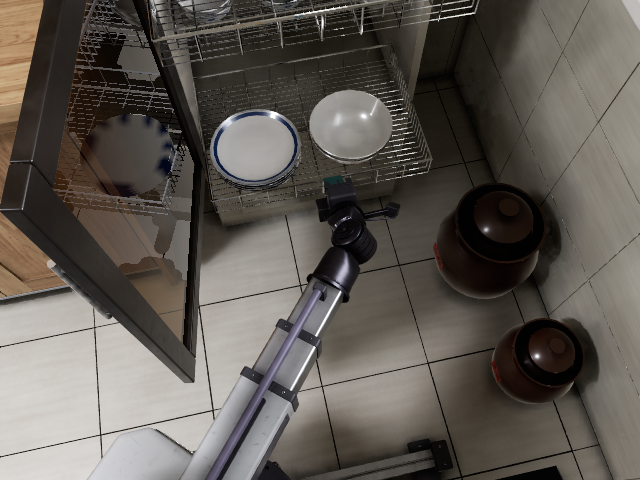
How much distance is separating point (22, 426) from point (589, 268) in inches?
59.44

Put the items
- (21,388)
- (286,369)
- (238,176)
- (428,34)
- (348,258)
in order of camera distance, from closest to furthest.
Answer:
(286,369), (348,258), (238,176), (21,388), (428,34)

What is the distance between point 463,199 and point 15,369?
51.18 inches

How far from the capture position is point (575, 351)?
56.23 inches

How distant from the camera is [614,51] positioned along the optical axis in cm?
116.4

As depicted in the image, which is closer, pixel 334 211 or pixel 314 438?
pixel 334 211

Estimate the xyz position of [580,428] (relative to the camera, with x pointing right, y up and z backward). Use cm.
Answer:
(68.7, -49.7, -155.9)

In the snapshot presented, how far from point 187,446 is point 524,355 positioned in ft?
2.916

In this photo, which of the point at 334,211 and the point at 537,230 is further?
the point at 537,230

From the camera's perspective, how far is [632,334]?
1.295 m

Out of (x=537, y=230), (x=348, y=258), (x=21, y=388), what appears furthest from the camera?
(x=21, y=388)

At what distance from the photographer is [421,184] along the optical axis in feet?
6.156

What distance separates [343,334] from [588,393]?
0.662m

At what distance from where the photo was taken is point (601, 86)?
1.229 meters

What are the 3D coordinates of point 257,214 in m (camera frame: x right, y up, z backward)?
(-0.189, 0.077, -1.791)

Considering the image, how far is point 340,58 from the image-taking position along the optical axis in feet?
5.110

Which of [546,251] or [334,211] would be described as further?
[546,251]

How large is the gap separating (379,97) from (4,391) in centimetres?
128.1

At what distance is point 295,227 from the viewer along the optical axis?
1816 mm

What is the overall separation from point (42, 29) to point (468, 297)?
1.374 m

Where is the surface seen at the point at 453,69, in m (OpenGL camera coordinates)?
(0.462, 0.590, -2.045)

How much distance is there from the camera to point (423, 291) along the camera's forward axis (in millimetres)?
1725

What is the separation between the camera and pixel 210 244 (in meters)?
1.795
